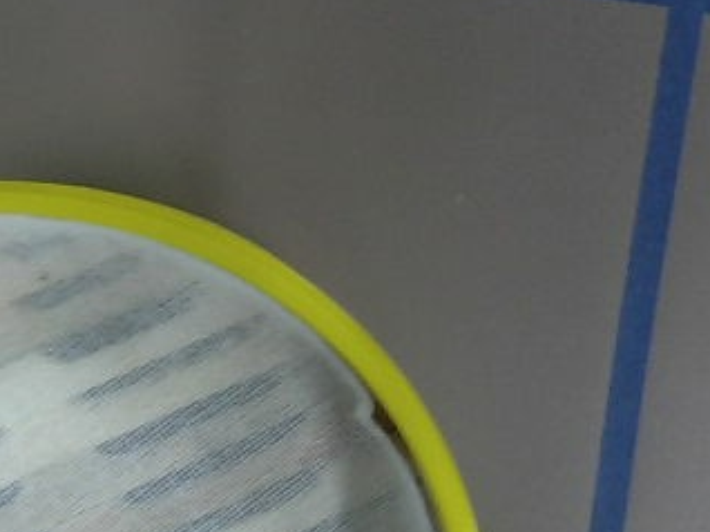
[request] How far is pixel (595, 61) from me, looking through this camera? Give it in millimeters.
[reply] The depth is 291 millimeters.
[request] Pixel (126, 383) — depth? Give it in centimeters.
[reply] I'd say 25.6 centimeters.
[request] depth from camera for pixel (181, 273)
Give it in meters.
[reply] It's roughly 0.255 meters from the lens.
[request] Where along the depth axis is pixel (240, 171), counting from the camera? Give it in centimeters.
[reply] I'd estimate 28.2 centimeters.
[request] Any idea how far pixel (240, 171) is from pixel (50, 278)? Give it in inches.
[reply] ~2.4 inches
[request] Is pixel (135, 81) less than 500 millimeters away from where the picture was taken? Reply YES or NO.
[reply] YES
